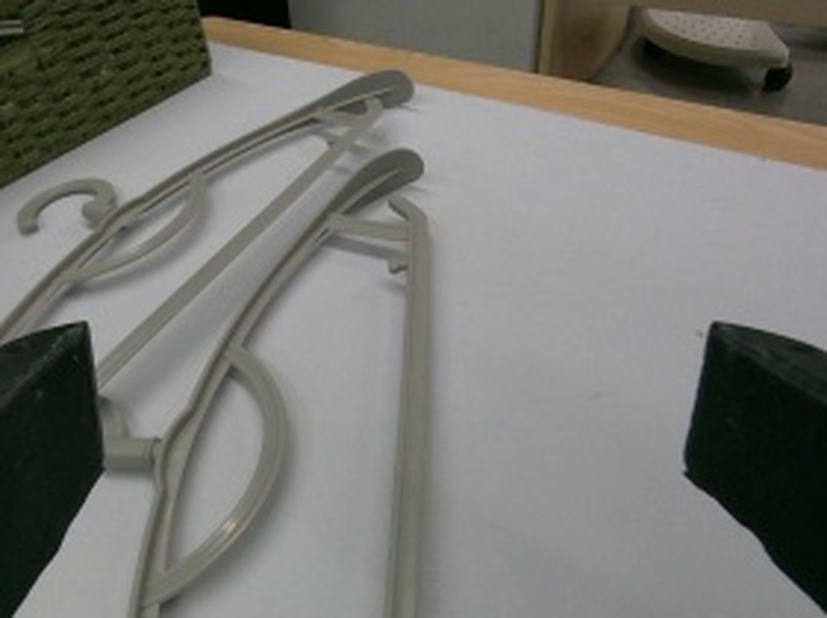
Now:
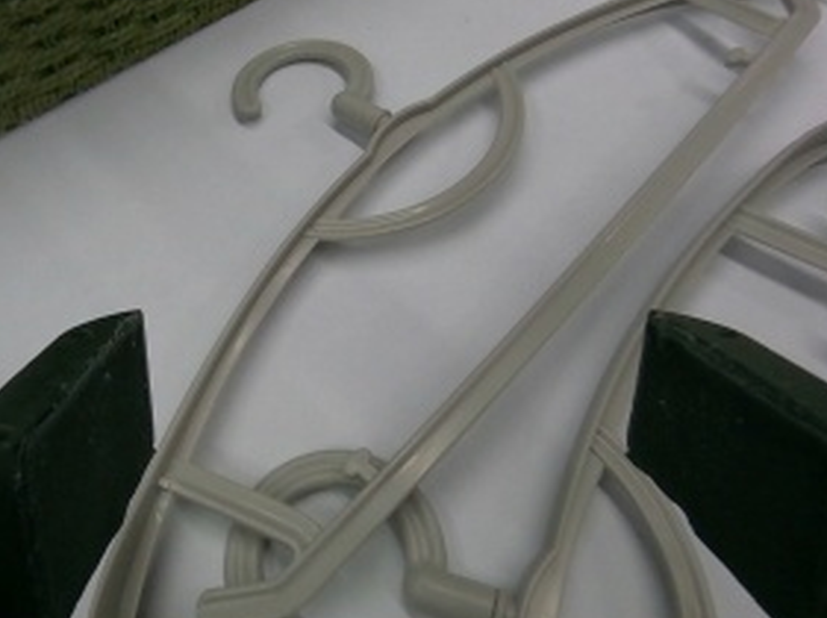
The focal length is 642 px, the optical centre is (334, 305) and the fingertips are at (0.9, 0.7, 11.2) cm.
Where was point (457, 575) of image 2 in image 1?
[135, 444]
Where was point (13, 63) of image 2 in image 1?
out of view
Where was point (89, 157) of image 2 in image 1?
out of view
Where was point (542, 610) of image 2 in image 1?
[181, 444]
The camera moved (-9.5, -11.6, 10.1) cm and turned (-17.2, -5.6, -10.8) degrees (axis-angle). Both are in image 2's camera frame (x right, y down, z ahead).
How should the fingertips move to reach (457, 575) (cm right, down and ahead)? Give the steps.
Same point in image 1: (135, 444)
Lens distortion: small
Corrected for the turn = (135, 444) rotated by (17.2, 5.6, 10.8) degrees = (200, 217)
Disparity in y = 217 - 575 = -358 px
Pixels from centre = 217 - 305 = -88 px
Depth = (focal length * move down - pixels from centre * move ahead) / disparity = (642 * (-11.6) - (-88) * 10.1) / (-358) = (-7447.2 - (-888.8)) / (-358) = -6558.4 / (-358) = 18.3 cm
Right of the camera = (x - centre x) * depth / focal length = (457 - 334) * 18.3 / 642 = 3.5 cm
Down from the camera = (y - centre y) * depth / focal length = (575 - 305) * 18.3 / 642 = 7.7 cm
From the fingertips = (right, down, depth) - fingertips = (3.5, 7.7, 18.3) - (0.9, 0.7, 11.2) = (2.6, 7.0, 7.1) cm
Is that point where the fingertips would close? no
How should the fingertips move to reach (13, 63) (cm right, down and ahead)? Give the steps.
Same point in image 1: out of view, so can't triangulate
Depth by eye: about 27.2 cm
Right of the camera: about -13.7 cm
Down from the camera: about -10.4 cm
From the fingertips = (right, down, depth) - fingertips = (-13.7, -10.4, 27.2) - (0.9, 0.7, 11.2) = (-14.6, -11.1, 16.0) cm
Is that point where the fingertips would close? no
